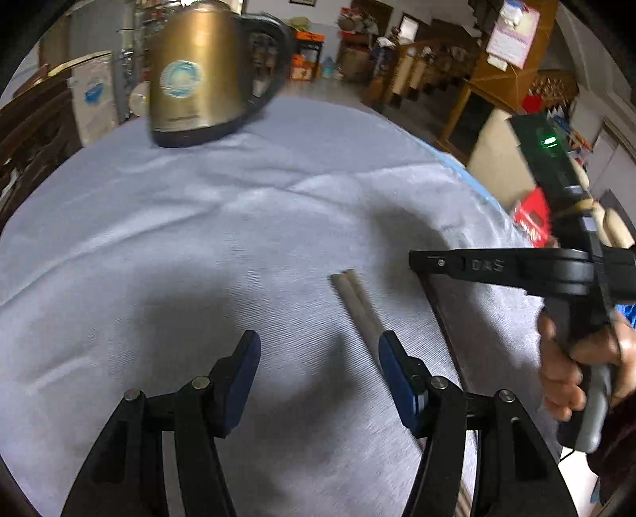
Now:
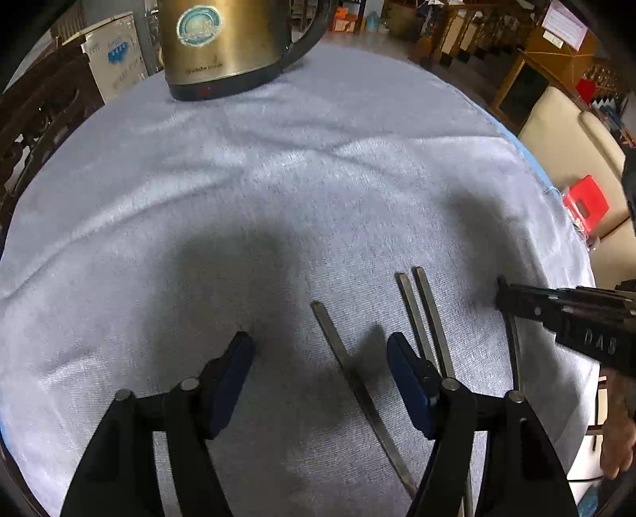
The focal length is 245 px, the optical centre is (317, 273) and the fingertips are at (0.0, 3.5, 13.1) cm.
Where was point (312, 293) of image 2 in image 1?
[283, 300]
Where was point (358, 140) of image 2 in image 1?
[310, 177]
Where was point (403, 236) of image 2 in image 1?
[350, 249]
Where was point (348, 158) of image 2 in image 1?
[302, 192]
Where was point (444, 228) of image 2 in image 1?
[384, 239]
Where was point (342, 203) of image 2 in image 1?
[299, 227]
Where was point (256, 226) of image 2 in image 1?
[233, 246]
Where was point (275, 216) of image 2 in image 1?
[247, 238]
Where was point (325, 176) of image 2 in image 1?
[284, 207]
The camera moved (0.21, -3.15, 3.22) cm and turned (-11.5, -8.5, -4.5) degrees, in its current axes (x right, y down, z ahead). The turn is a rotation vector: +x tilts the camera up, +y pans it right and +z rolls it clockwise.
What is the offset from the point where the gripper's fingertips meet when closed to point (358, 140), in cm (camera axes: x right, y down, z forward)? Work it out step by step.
Match in image 1: (310, 177)
Lens distortion: too large to triangulate
Depth ≈ 18.3 cm
Right of the camera ≈ 3.5 cm
Down from the camera ≈ -11.2 cm
Offset = (right, down, depth) − fingertips = (3.5, -11.2, 18.3) − (0.0, 3.5, 13.1) = (3.5, -14.7, 5.2) cm
Between the fingers? no
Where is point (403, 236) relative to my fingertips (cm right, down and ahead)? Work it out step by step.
Match in image 1: (350, 249)
Lens distortion: small
Corrected for the turn = (350, 249) rotated by (11.5, 8.5, 4.5) degrees = (394, 200)
Disparity in y = 200 − 236 = -36 px
Pixels from centre = 200 − 273 = -73 px
Depth = (focal length × move down − pixels from centre × move ahead) ÷ disparity = (245 × (-3.15) − (-73) × 3.22) ÷ (-36) = (-771.75 − (-235.06)) ÷ (-36) = -536.69 ÷ (-36) = 14.9 cm
Right of the camera ≈ 5.5 cm
Down from the camera ≈ -2.4 cm
Offset = (right, down, depth) − fingertips = (5.5, -2.4, 14.9) − (0.0, 3.5, 13.1) = (5.5, -5.9, 1.8) cm
Between the fingers? no
